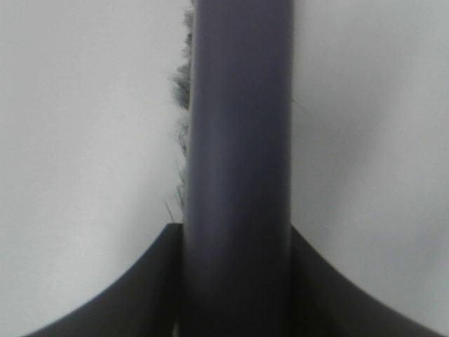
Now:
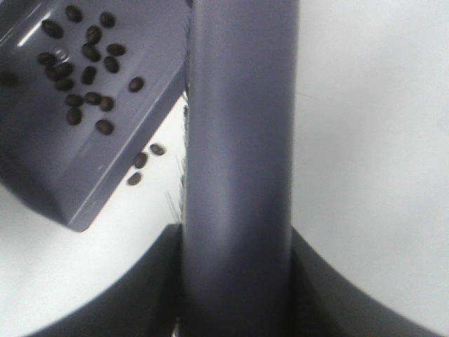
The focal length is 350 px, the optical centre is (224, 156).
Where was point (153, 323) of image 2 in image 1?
on the gripper
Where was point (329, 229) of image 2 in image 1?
[103, 86]
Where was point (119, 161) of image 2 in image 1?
out of view
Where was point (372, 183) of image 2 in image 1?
[143, 16]
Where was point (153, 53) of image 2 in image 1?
out of view
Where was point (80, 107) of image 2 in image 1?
out of view
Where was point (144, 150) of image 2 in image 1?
out of view
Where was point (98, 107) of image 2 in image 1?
out of view
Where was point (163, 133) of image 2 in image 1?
out of view
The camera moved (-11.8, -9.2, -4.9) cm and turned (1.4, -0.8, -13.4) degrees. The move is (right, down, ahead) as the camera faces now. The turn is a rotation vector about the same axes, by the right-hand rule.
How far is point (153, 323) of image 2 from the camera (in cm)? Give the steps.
Same point in image 1: it moves with the camera, so can't triangulate
Estimated depth ~ 6.7 cm
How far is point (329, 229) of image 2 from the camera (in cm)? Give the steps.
Same point in image 1: (103, 86)
Lens distortion: small
Corrected for the turn = (103, 86) rotated by (-1.4, 0.8, 13.4) degrees = (127, 70)
Shift in x = 127 - 329 = -202 px
Pixels from centre = 127 - 224 = -97 px
Depth = (focal length * move right - pixels from centre * move ahead) / shift = (350 * (-11.8) - (-97) * (-4.9)) / (-202) = (-4130 - 475.3) / (-202) = -4605.3 / (-202) = 22.8 cm
